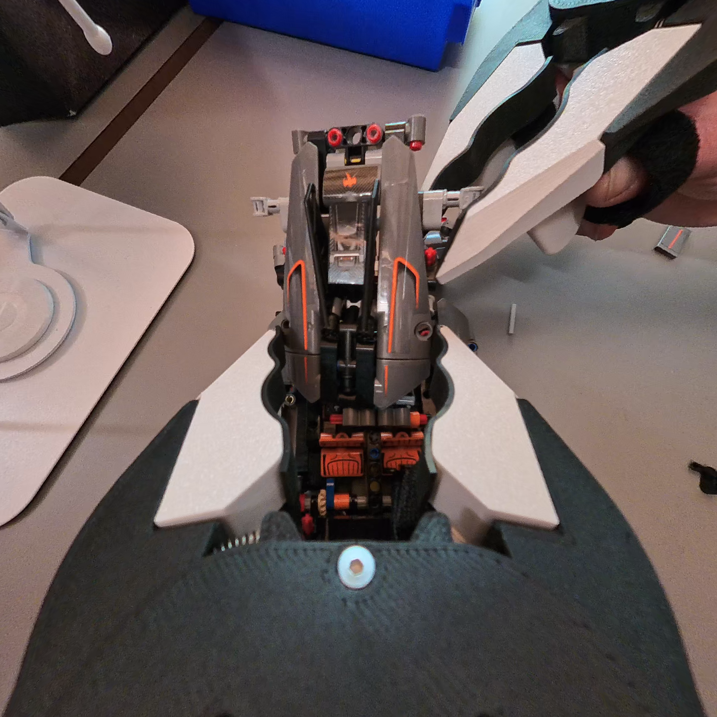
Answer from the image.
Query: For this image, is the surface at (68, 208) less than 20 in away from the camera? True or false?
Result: true
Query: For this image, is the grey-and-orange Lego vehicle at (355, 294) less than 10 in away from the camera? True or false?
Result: true
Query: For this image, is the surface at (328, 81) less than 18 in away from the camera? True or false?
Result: true
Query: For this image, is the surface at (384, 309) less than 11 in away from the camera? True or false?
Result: true
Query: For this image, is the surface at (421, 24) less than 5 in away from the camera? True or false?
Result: false
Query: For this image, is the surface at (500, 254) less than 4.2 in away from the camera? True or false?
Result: false
